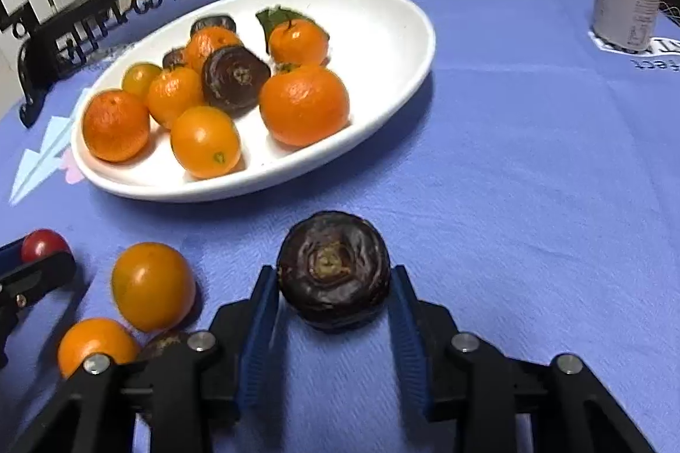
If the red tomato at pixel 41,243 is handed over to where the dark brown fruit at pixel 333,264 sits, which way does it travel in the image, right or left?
right
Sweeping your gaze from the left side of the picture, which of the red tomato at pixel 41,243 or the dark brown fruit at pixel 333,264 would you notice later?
the dark brown fruit
